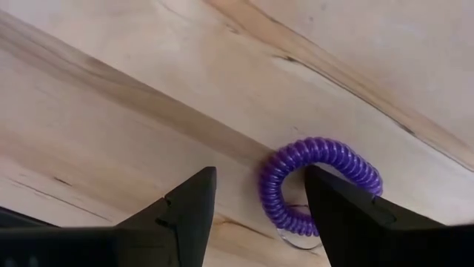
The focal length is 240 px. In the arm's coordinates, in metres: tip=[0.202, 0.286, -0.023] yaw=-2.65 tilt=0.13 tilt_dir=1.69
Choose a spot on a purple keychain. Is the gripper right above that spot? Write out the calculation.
Purple keychain: pixel (272, 182)
Going straight down, the gripper lands at: (262, 175)
Error right in the image ≈ 0.003 m
Error up in the image ≈ 0.008 m (measured parallel to the ground, though from here the point appears below the landing spot)
Image right, in the arm's axes = (cos(yaw), sin(yaw)) = (cos(-2.65), sin(-2.65)) = (-0.882, -0.472)
Image up, in the arm's axes = (-sin(yaw), cos(yaw)) = (0.472, -0.882)
Move = error right × image right + error up × image up = 0.003 × (-0.882, -0.472) + 0.008 × (0.472, -0.882) = (0.001, -0.008) m
Target = tip + move = (0.202, 0.286) + (0.001, -0.008) = (0.203, 0.278) m
Length of the move = √(0.001² + (-0.008)²) = 0.008 m
Lined up (within 0.02 m)? 0.008 < 0.02, so yes
